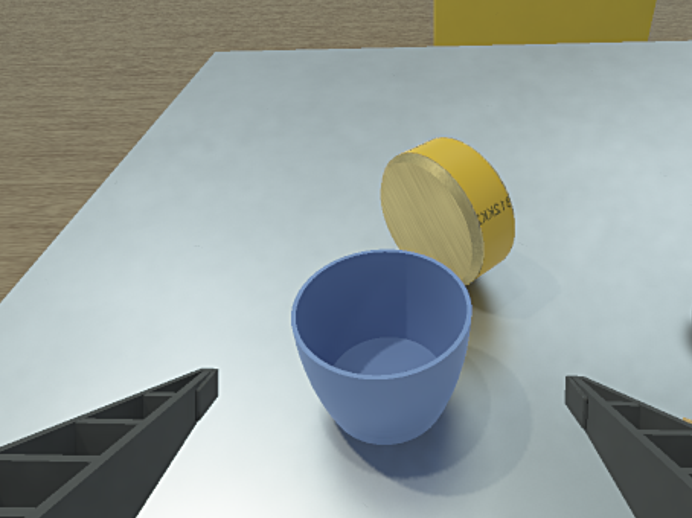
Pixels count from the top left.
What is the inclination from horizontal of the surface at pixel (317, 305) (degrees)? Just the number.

85

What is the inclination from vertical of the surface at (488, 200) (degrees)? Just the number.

37

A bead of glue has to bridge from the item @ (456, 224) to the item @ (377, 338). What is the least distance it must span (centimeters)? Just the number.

3.1

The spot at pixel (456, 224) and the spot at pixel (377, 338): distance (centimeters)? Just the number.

7.5

